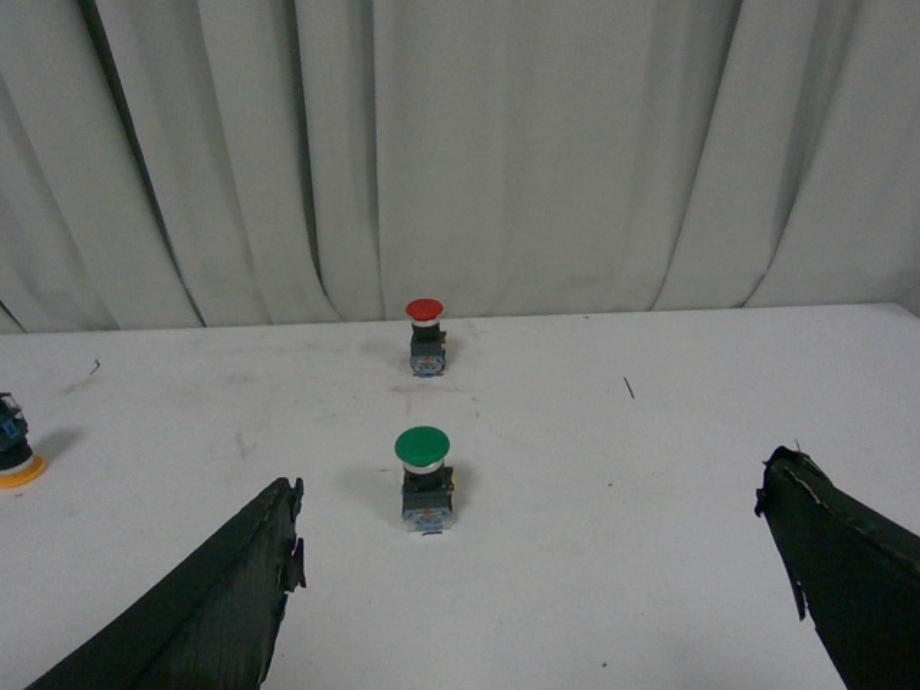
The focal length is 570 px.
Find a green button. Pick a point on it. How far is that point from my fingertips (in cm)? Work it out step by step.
Where the fingertips would meet: at (506, 480), depth ≈ 10.0 cm
Green button: at (423, 446), depth ≈ 39.5 cm
Ahead = object depth - fingertip depth = 39.5 - 10.0 = 29.5 cm
Right of the fingertips ≈ -3.4 cm
Down from the fingertips ≈ 4.2 cm
Straight-line distance = √(ahead² + right² + down²) = √(29.5² + (-3.4)² + 4.2²) = 30.0 cm
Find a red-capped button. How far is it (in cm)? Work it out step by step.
Position in the image: (423, 309)
Opposite edges: (406, 310), (442, 310)
Size in the image = 442 - 406 = 36 px
Real size ≈ 3.6 cm
Depth = focal length · real size / size in the image = 570 · 3.6 / 36 = 57.0 cm
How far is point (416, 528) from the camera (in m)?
0.424
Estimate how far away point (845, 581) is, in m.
0.081
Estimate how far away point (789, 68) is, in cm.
55.3
